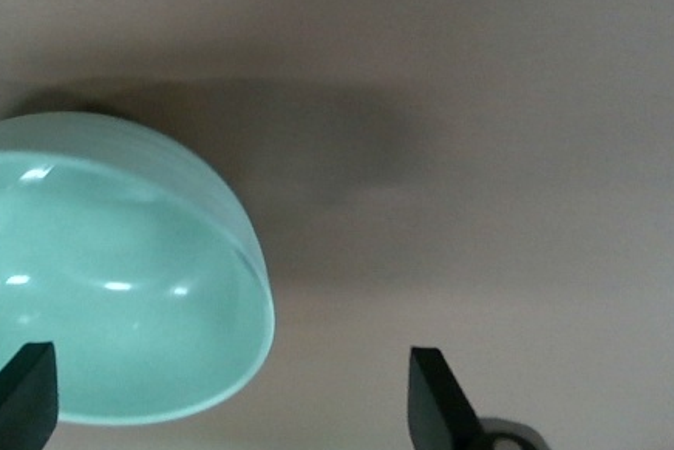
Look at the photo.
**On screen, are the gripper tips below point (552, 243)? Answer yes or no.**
yes

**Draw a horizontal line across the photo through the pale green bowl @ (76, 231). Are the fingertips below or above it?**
below

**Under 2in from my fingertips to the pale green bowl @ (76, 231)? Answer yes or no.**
no

